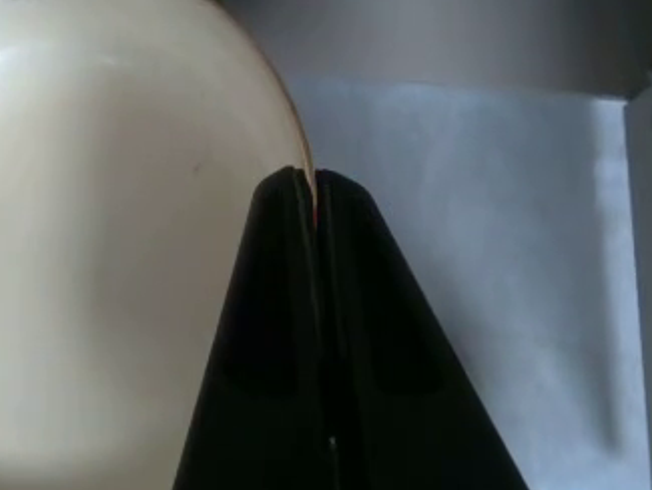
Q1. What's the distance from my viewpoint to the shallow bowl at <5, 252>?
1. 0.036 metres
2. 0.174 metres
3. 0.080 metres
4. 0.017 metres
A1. 2

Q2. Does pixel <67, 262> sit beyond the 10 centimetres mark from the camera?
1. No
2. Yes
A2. 2

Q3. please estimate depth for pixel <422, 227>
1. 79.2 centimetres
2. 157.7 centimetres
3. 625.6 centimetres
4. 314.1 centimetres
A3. 1

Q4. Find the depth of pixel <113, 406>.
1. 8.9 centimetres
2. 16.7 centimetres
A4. 2

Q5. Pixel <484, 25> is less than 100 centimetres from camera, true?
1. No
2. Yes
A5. 2

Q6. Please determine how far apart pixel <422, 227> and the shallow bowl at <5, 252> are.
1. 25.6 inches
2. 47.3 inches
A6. 1

